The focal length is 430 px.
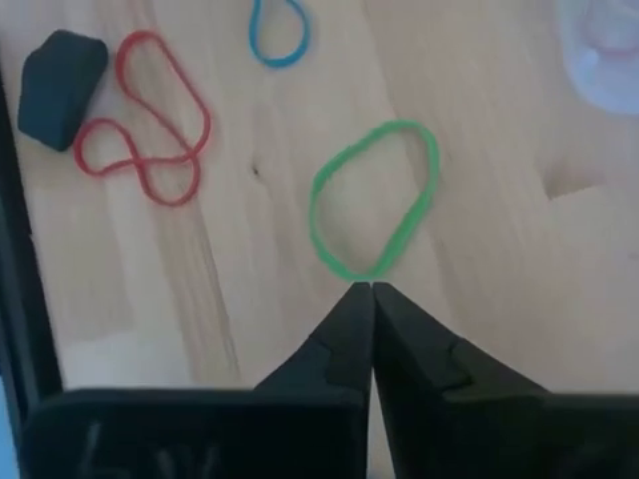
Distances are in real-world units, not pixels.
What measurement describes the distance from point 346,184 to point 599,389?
12.4 cm

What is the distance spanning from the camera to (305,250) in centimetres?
18.4

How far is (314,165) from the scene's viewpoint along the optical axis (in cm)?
18.4

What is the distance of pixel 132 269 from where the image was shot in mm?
201

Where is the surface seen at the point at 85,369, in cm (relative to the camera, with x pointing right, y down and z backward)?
(-11.0, 6.1, -20.4)

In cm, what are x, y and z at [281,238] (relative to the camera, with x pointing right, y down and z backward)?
(-1.6, 0.0, -18.6)

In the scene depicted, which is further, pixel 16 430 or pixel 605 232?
pixel 16 430

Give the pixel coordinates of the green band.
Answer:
[364,272]

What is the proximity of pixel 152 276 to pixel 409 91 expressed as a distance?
0.457 feet

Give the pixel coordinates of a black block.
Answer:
(64, 81)

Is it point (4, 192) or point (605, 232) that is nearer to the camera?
point (605, 232)

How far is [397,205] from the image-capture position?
0.176m

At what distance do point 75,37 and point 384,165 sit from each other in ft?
0.502

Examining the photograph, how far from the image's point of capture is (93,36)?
0.693 feet

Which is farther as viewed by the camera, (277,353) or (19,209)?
(19,209)

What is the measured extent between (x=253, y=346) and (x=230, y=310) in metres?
0.018

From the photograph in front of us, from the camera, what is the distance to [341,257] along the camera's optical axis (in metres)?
0.180

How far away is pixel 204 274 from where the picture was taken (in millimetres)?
193

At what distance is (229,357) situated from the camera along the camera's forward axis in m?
0.189
